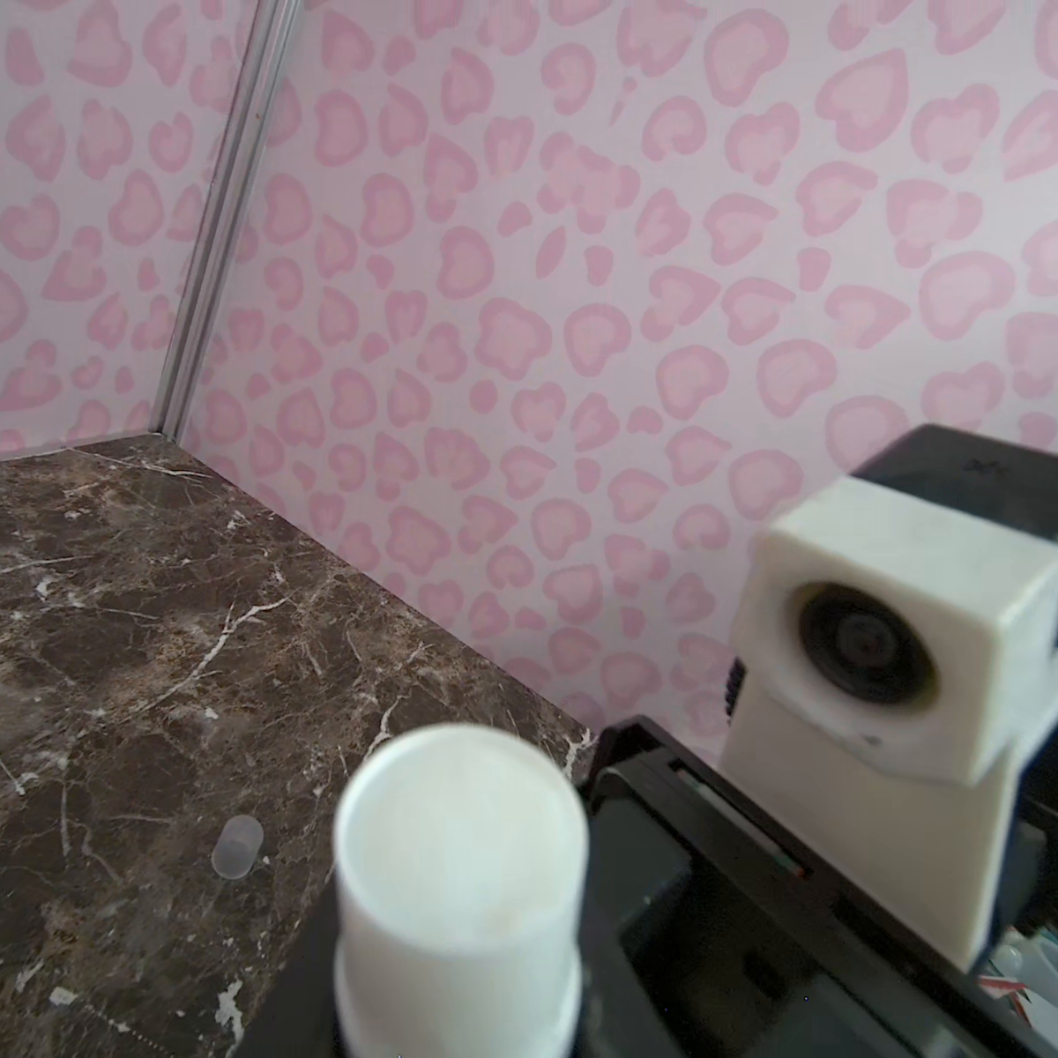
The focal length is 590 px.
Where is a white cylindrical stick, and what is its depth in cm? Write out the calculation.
Pixel: (458, 828)
Opposite edges: (338, 891), (582, 891)
Apparent size = 582 - 338 = 244 px
True size ≈ 2.2 cm
Depth = focal length * true size / apparent size = 590 * 2.2 / 244 = 5.3 cm
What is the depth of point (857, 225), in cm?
55.6
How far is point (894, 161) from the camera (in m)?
0.537
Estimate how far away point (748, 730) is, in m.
0.134
